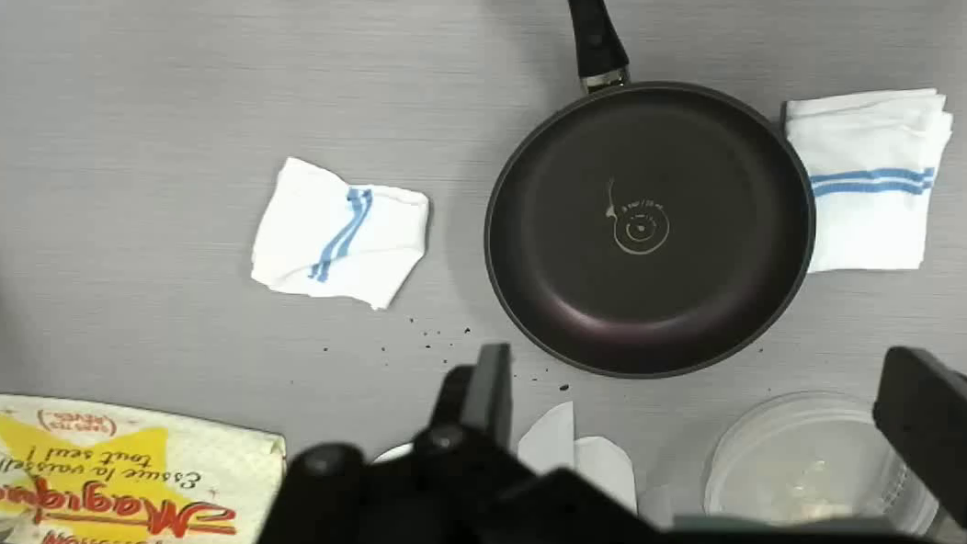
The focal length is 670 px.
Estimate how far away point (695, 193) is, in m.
0.663
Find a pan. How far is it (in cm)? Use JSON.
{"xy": [649, 226], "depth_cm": 68.4}
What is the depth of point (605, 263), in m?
0.706
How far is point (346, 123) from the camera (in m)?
0.650
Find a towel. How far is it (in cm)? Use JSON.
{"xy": [342, 231], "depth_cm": 70.6}
